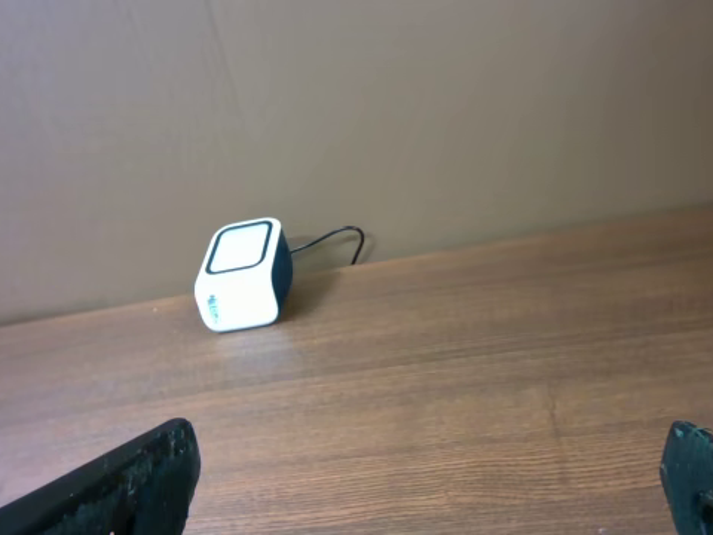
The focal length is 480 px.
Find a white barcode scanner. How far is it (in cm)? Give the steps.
Location: (242, 284)
Edge pixels: (195, 282), (291, 267)
Span in pixels = √((291 − 195)² + (282 − 267)²) = 97 px
True span ≈ 10.5 cm
Distance from the camera = focal length × true span / span in pixels = 480 × 10.5 / 97 = 52.0 cm
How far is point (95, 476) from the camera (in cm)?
6.8
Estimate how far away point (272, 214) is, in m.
0.633
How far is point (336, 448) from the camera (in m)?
0.354
